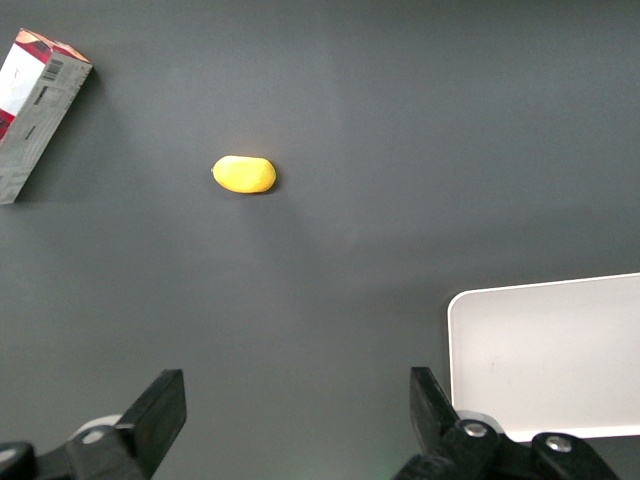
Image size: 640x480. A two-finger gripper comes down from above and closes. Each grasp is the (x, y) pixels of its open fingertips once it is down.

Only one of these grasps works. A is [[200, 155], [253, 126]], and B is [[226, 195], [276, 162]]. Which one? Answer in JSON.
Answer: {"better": "B", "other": "misses"}

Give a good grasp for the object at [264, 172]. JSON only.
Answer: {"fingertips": [[244, 149], [246, 198]]}

